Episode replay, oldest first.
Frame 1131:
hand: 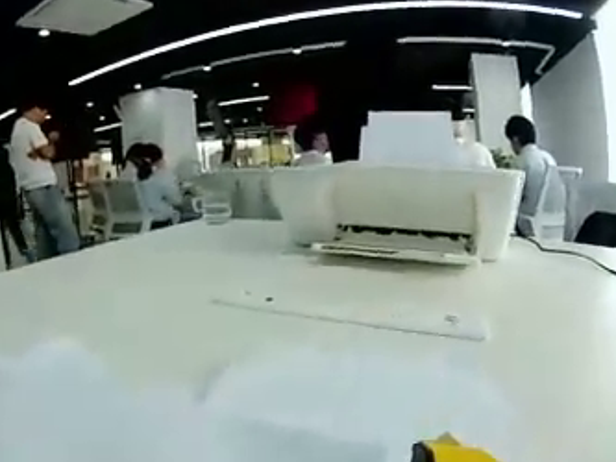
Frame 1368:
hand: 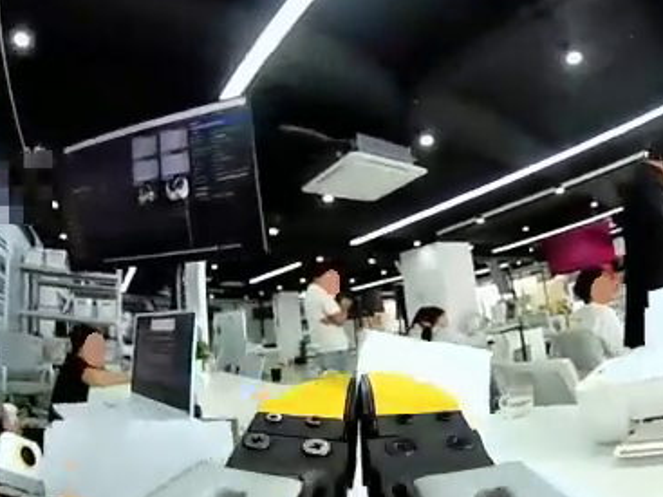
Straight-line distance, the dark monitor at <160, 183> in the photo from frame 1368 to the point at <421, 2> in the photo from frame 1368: 81.6 in.
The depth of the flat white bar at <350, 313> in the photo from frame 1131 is 15.2 in.
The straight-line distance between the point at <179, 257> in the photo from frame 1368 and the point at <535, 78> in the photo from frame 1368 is 123.3 in.
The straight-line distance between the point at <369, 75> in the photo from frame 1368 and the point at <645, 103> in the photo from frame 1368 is 122.0 in.
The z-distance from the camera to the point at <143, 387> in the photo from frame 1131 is 9.3 in.
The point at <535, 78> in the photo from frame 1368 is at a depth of 105.0 in.
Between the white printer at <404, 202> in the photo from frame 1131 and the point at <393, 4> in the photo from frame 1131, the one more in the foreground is the white printer at <404, 202> in the photo from frame 1131.
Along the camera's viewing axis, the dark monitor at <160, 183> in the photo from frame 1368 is 32.7 in out.
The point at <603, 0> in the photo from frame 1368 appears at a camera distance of 67.7 in.
